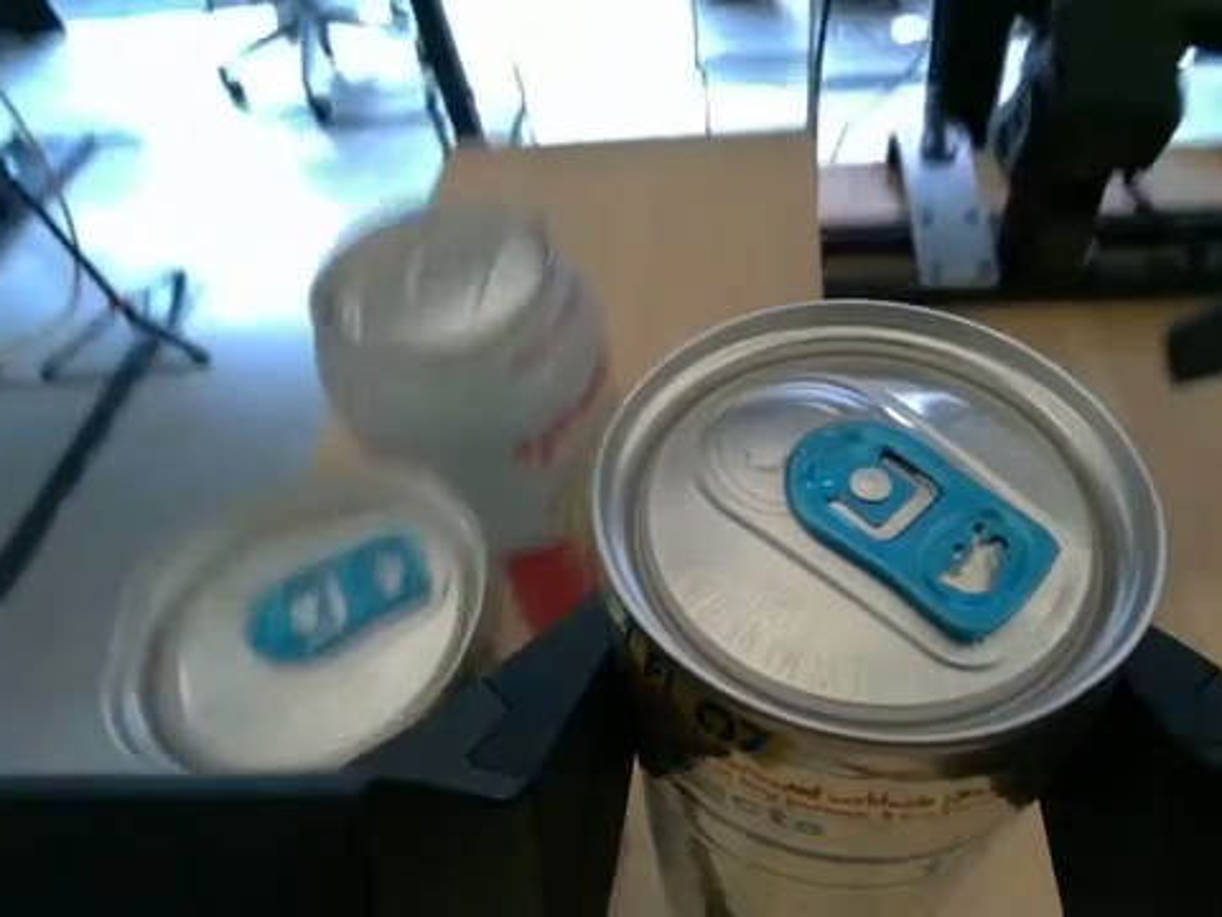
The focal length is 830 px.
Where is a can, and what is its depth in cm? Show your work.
Location: (877, 513)
Opposite edges: (624, 654), (1164, 551)
Apparent span = sqrt((1164 - 624)^2 + (654 - 551)^2) = 550 px
Actual span: about 5.2 cm
Distance from the camera = focal length * actual span / apparent span = 830 * 5.2 / 550 = 7.8 cm
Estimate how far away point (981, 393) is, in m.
0.091
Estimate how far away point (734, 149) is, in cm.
41.2
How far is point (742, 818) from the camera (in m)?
0.085
